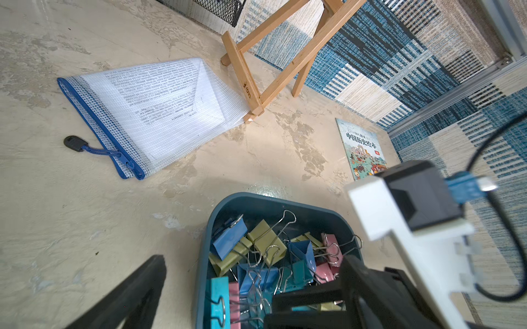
**Tell me how to nudge the arm so it's aiming right at the pink clip at pixel (x=233, y=286).**
Left 25 mm, down 129 mm

**How far does the hand have to reach forward to get level with the pink clip at pixel (x=233, y=286)?**
65 mm

